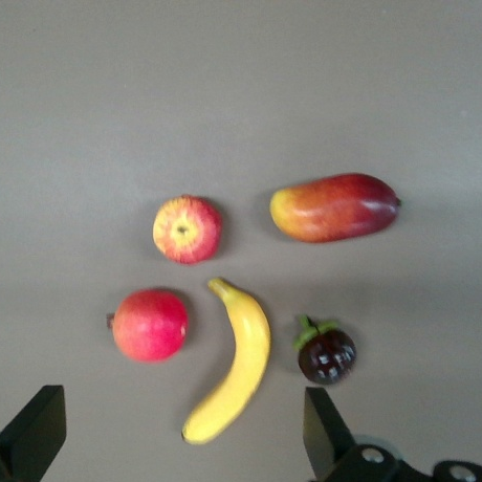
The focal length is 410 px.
Q1. Give a pixel on a smooth-skinned yellow banana, and its distance along the optical axis in millimeters. If something is missing from the image, reply 'NOT_FOUND'.
A1. (238, 367), 436 mm

Q2. Locate the streaked red apple and estimate the distance from the camera (millimeters). If something is missing from the image, reply 'NOT_FOUND'.
A2. (188, 229), 394 mm

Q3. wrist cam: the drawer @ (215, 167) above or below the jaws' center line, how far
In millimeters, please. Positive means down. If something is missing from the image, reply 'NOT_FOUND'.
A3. NOT_FOUND

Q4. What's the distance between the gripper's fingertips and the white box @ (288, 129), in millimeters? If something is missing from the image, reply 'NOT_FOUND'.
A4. NOT_FOUND

